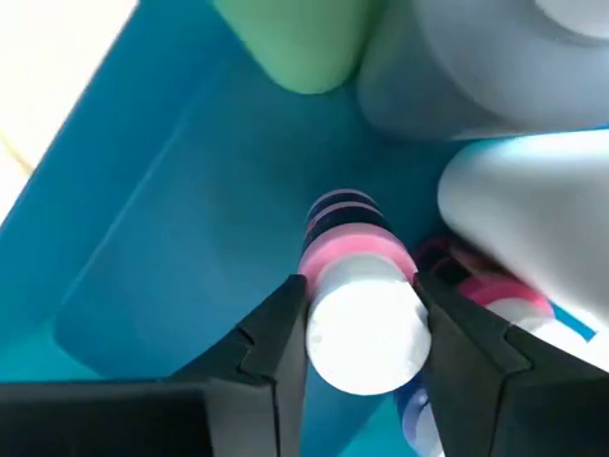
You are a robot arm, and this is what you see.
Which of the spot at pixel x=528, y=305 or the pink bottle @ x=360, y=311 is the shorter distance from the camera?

The pink bottle @ x=360, y=311

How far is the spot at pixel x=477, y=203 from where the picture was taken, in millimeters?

138mm

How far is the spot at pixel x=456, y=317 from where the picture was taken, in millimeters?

77mm

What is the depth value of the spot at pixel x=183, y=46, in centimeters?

15.5cm

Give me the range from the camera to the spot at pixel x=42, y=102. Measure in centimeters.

20.2cm

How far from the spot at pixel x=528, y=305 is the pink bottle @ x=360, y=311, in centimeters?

5.9cm

